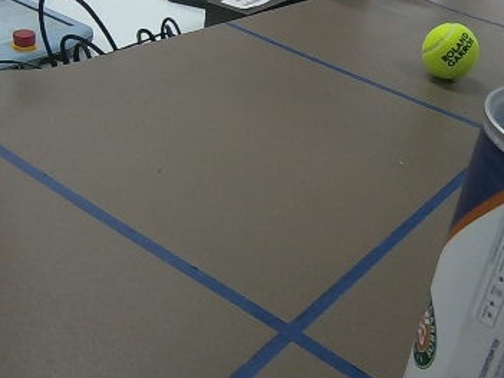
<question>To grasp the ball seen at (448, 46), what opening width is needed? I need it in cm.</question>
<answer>6.6cm</answer>
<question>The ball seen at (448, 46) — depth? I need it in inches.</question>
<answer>31.3in</answer>
